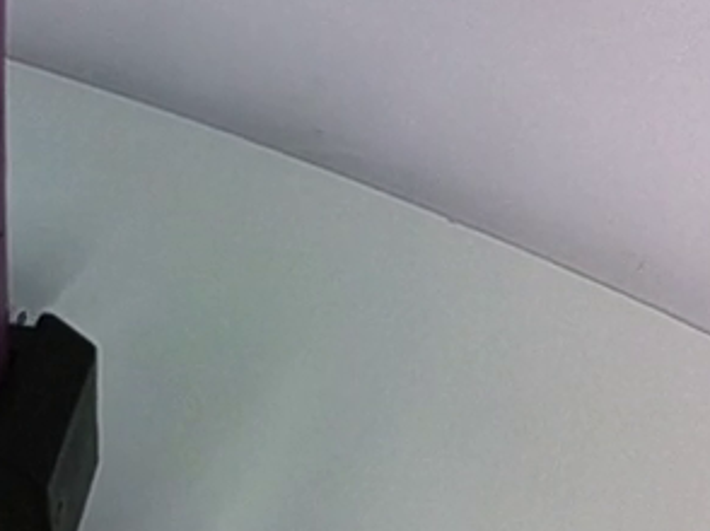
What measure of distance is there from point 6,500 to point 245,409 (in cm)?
28.0

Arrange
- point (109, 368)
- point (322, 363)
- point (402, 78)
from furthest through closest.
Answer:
point (402, 78) → point (322, 363) → point (109, 368)

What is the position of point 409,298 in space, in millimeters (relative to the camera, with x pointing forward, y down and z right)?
(453, 18, 30)

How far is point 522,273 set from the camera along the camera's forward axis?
19.54 inches

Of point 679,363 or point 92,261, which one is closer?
point 92,261

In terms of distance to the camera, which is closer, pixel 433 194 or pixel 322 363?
pixel 322 363

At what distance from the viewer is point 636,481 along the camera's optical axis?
0.382 meters

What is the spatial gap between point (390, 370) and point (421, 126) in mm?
191

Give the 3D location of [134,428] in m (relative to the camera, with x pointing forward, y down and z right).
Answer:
(0.343, 0.070, -0.094)

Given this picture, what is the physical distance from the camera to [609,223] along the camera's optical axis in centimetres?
51.7

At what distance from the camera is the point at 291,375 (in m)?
0.388

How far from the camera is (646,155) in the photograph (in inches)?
19.09

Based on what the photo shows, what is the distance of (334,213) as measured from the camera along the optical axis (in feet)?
1.648

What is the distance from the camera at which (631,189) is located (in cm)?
50.0

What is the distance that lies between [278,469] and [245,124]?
304mm

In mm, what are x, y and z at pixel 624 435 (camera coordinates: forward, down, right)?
(405, 83, 139)

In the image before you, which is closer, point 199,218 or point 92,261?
point 92,261

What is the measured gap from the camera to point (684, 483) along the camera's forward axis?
15.25 inches

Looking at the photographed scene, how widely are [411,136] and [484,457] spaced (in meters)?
0.238

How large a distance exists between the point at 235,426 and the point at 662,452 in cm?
21.8

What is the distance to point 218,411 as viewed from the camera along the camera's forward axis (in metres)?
0.361

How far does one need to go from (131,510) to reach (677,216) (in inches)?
14.48

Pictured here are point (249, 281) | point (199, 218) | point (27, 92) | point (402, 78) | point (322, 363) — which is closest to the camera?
point (322, 363)
